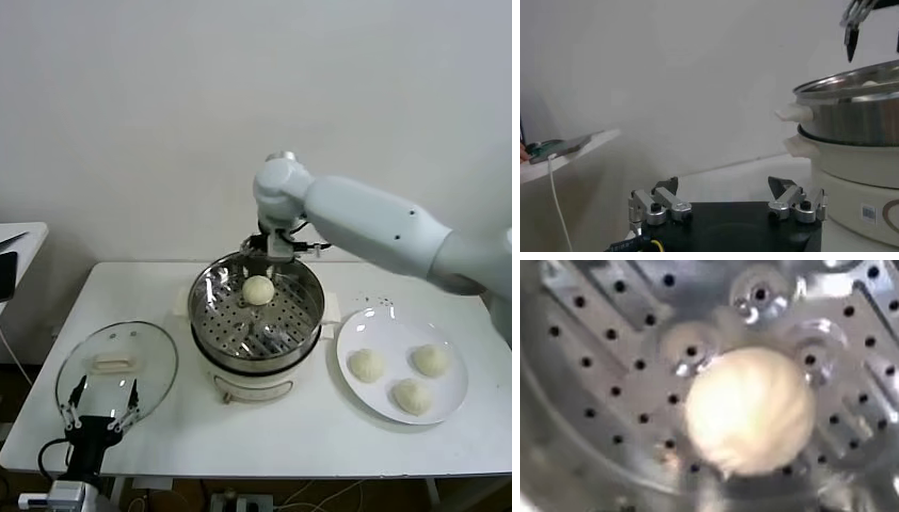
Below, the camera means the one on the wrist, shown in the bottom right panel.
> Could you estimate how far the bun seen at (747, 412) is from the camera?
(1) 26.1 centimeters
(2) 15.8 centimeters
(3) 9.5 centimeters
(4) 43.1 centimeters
1
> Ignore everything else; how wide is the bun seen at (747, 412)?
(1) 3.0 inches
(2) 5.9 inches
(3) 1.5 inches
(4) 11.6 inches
1
